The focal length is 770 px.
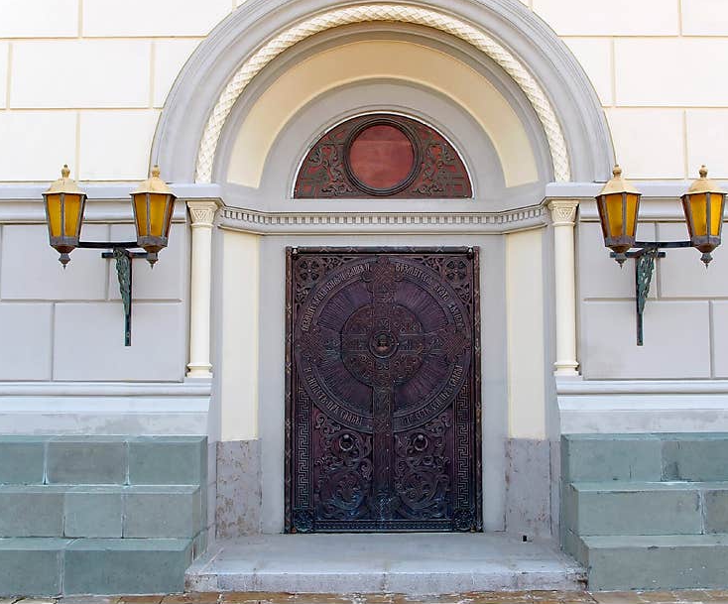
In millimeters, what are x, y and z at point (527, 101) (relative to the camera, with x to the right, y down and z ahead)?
(1307, -1604, 6162)

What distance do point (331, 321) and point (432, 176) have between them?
155cm

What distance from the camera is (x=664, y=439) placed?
5565mm

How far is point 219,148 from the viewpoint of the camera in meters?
6.18

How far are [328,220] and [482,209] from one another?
1319 millimetres

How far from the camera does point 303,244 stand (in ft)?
21.8

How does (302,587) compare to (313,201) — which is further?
(313,201)

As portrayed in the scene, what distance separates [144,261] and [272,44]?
1962mm

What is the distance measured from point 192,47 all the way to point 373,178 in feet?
5.92

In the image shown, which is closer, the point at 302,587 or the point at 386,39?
the point at 302,587

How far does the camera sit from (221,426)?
20.4ft

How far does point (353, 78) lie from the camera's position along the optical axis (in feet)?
21.9

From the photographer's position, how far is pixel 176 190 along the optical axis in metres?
5.90

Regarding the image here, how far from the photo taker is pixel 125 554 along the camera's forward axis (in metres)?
5.24

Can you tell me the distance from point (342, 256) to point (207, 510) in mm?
2336

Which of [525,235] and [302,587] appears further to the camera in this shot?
[525,235]

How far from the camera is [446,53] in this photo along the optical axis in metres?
6.37

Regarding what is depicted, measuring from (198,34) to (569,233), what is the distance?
3.27 meters

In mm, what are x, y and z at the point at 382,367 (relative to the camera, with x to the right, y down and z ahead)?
(155, 551, 6476)

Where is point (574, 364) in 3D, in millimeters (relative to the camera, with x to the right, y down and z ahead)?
(1602, 475, 5816)

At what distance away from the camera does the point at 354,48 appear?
21.2ft
